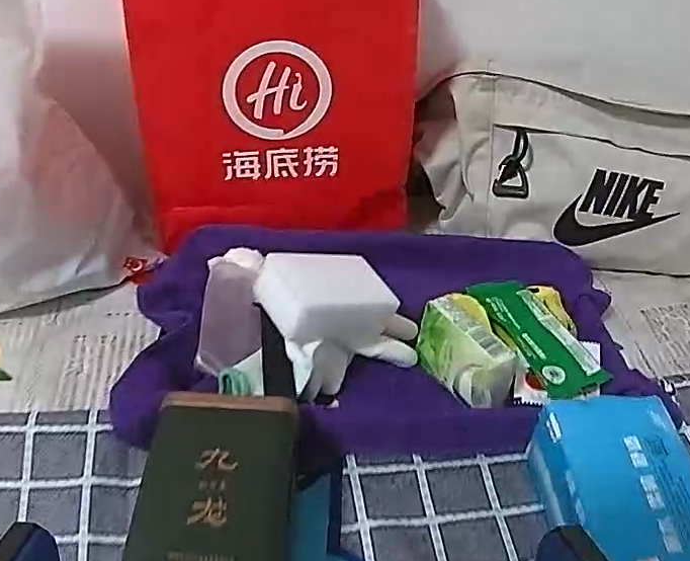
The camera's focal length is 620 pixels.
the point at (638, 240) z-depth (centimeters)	55.7
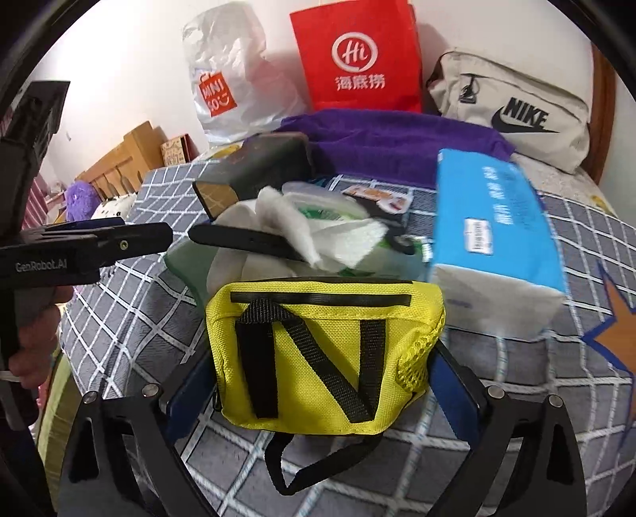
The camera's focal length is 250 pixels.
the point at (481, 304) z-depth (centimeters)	11.5
